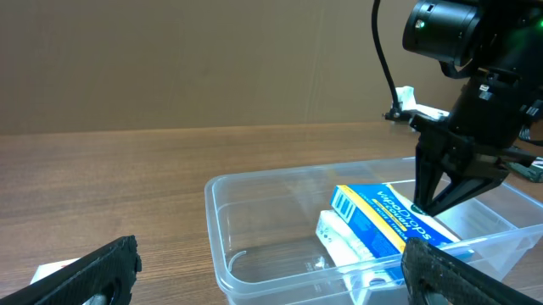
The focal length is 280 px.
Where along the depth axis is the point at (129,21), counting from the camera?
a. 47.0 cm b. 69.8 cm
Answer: a. 47.0 cm
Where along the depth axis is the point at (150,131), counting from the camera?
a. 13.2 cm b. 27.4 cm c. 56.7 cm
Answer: c. 56.7 cm
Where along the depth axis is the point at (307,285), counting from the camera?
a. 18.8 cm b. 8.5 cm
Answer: a. 18.8 cm
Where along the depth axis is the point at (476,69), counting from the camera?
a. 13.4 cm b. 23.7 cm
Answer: b. 23.7 cm
